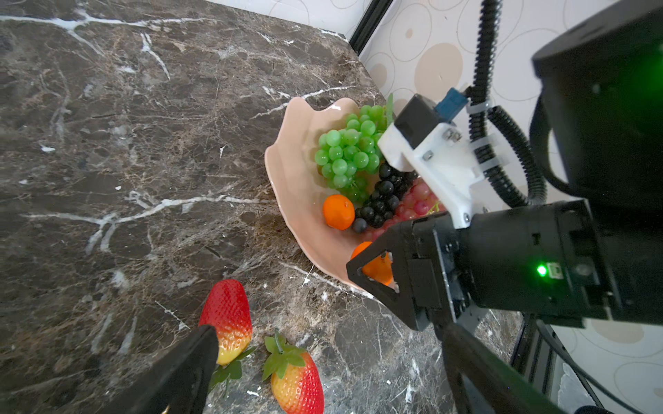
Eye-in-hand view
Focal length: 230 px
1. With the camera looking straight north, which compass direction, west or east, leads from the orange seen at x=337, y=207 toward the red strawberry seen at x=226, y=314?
west
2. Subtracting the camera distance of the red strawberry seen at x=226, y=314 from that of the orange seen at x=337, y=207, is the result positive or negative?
positive
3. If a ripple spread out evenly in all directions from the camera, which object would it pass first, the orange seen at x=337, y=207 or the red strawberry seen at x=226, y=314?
the red strawberry
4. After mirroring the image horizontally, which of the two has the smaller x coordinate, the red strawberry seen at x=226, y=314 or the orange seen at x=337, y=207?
the orange
